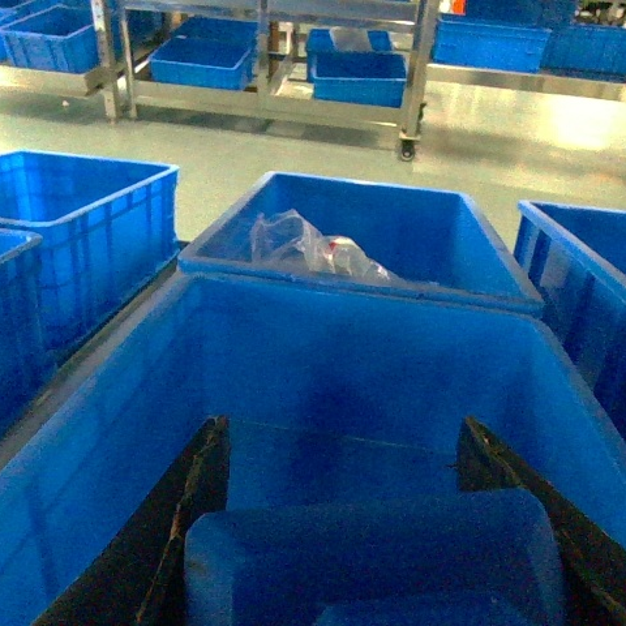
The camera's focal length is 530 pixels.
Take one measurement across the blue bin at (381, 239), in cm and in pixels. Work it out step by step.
Actual span ≈ 34.5 cm
Edges: (221, 218), (510, 256)
Span in pixels = √((510 - 221)² + (256 - 218)²) = 291 px
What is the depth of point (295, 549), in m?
0.064
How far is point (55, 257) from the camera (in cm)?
59.5
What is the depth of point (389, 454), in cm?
51.3
